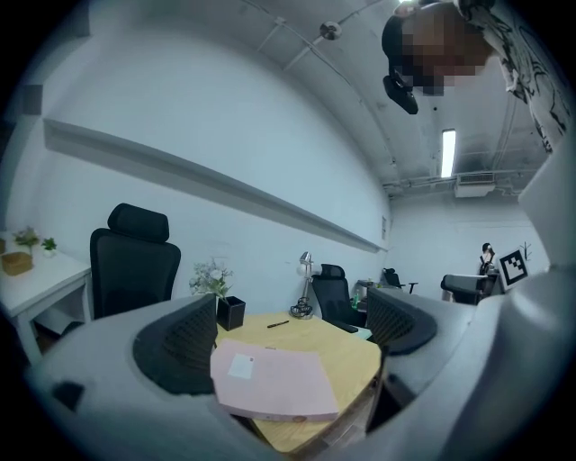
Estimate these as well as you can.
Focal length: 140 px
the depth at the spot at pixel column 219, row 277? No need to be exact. About 0.5 meters.
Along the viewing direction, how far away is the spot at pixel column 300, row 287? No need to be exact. About 1.3 meters.
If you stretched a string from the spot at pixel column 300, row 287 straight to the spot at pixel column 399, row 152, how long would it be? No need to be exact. About 3.0 meters.
